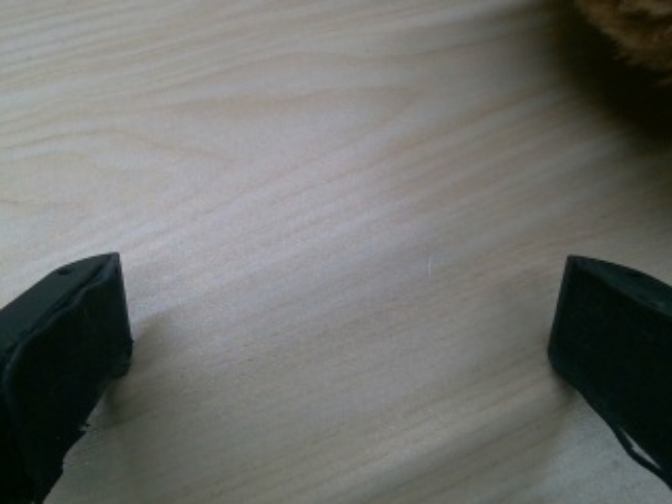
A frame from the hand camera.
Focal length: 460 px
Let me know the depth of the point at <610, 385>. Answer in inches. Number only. 3.1
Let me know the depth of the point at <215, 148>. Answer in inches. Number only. 4.7
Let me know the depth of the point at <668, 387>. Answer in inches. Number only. 2.8
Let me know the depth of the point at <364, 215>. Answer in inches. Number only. 4.5
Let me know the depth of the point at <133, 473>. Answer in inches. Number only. 3.3
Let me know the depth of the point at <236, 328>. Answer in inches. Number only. 3.9
